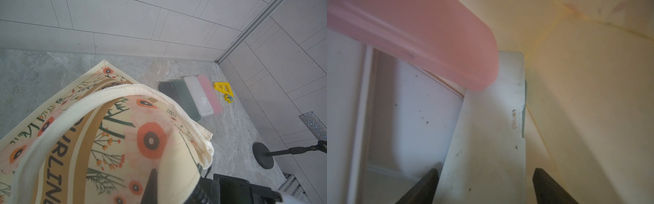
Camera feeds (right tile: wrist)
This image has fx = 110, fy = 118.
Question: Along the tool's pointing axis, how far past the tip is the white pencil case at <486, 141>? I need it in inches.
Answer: About 0.6 in, forward only.

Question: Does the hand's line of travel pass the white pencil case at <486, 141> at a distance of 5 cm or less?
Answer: yes

